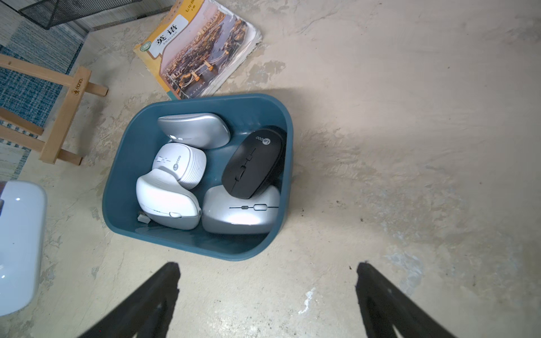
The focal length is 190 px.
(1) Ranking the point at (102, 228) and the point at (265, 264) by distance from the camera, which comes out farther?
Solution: the point at (102, 228)
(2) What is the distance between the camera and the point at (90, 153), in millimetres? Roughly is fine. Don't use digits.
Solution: three hundred ninety-eight millimetres
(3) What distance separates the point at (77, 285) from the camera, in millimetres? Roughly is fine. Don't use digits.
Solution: three hundred eight millimetres
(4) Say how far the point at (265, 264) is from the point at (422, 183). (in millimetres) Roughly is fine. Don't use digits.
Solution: one hundred ninety millimetres
